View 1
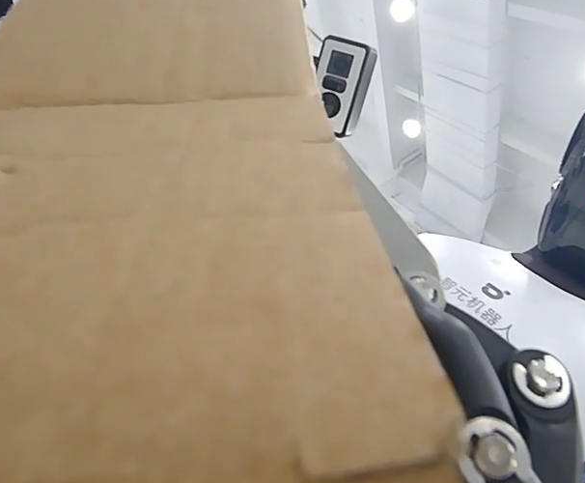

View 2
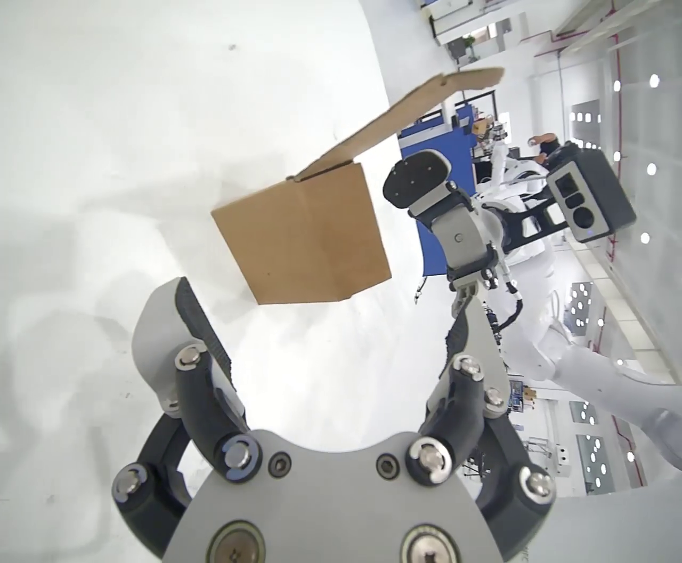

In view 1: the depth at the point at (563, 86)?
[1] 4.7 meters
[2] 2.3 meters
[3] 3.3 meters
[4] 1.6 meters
[1] 4.7 meters
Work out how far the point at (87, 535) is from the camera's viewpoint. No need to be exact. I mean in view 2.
0.1 meters
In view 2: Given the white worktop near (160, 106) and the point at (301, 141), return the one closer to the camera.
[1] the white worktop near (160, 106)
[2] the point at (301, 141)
[1] the white worktop near (160, 106)
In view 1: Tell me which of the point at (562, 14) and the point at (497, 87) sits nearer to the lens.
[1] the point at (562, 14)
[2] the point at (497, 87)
[1] the point at (562, 14)
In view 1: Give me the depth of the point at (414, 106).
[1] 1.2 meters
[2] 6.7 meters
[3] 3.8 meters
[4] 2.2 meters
[2] 6.7 meters
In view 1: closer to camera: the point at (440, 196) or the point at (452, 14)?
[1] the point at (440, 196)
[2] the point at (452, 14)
[2] the point at (452, 14)
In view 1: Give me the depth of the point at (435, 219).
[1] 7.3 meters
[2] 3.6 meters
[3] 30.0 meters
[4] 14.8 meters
[1] 7.3 meters
